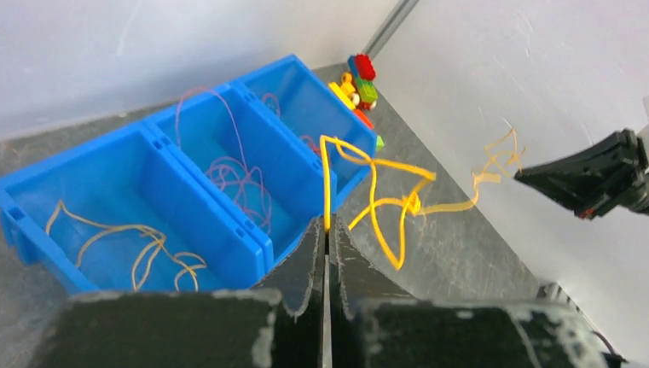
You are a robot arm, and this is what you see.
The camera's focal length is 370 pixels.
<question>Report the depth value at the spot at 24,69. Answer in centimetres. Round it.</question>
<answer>39</answer>
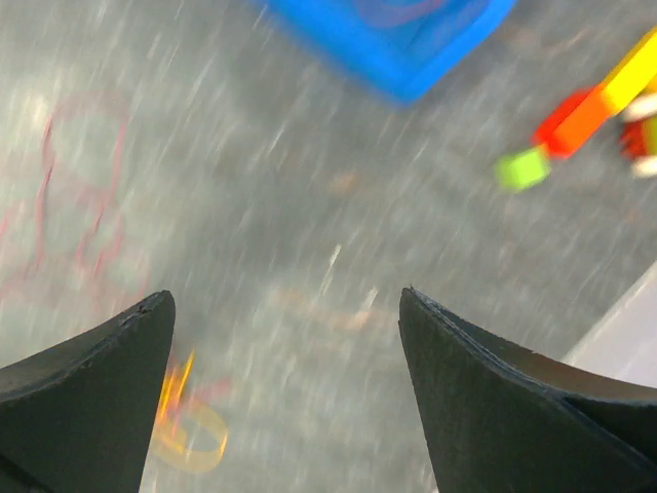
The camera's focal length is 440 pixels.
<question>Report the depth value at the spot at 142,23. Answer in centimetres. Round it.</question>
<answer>30</answer>
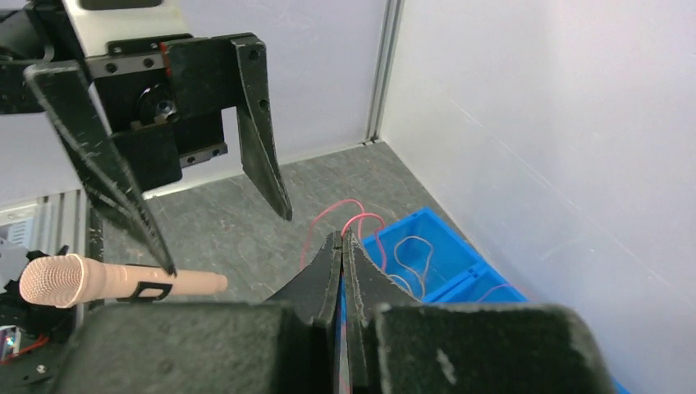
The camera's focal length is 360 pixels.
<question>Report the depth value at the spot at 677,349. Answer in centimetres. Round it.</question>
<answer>47</answer>
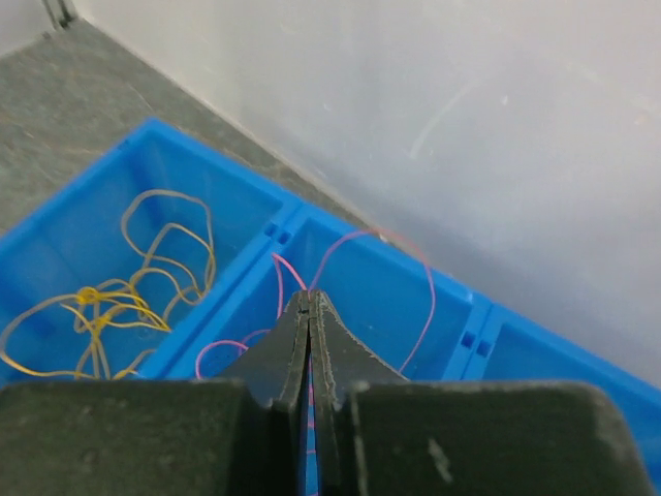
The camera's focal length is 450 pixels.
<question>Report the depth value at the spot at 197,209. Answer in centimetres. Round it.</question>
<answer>41</answer>
